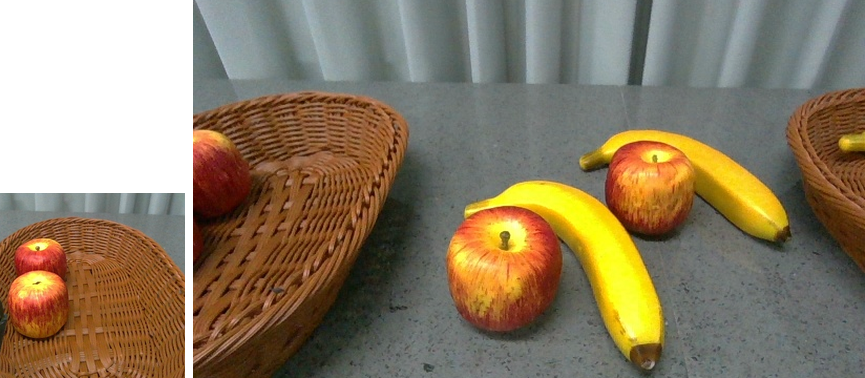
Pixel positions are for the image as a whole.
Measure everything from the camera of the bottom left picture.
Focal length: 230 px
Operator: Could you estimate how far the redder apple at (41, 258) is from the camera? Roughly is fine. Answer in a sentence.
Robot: In this image, the depth of the redder apple at (41, 258) is roughly 11 in.
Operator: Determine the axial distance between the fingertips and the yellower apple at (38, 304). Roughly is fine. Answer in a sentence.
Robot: Projected onto the approach axis, the distance from the fingertips to the yellower apple at (38, 304) comes to 4 in.
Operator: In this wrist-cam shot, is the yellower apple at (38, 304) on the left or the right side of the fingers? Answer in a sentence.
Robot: In this image, the yellower apple at (38, 304) sits on the gripper's left.
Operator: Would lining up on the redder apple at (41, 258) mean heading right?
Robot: Nope
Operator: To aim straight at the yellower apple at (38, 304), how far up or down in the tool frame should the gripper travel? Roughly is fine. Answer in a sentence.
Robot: Looking through the wrist camera, the vertical separation between the gripper's forward line and the yellower apple at (38, 304) is 3 in down.
